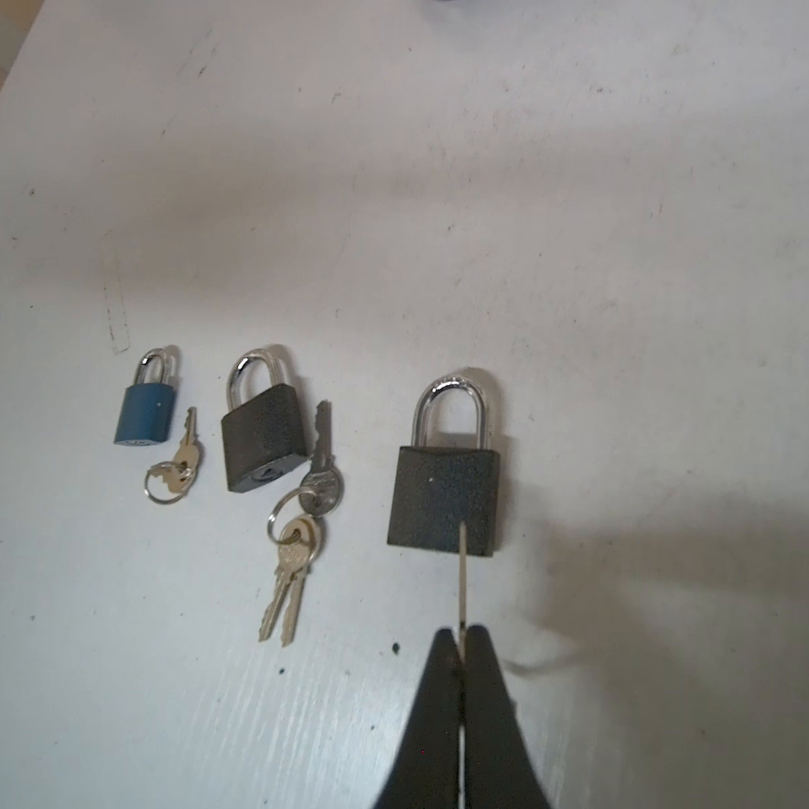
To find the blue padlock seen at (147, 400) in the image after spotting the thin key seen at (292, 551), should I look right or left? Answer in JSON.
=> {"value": "left"}
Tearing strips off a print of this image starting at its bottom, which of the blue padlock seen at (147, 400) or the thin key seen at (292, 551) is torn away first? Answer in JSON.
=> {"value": "the thin key"}
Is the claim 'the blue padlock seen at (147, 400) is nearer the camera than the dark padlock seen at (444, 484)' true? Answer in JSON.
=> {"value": "no"}
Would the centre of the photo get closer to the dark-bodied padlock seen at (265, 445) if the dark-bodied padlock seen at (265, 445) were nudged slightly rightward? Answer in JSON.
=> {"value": "yes"}
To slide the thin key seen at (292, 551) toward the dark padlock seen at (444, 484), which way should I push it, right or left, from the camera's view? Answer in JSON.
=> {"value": "right"}
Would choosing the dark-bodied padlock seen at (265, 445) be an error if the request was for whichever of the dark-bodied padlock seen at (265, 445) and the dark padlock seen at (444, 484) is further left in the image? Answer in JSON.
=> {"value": "no"}
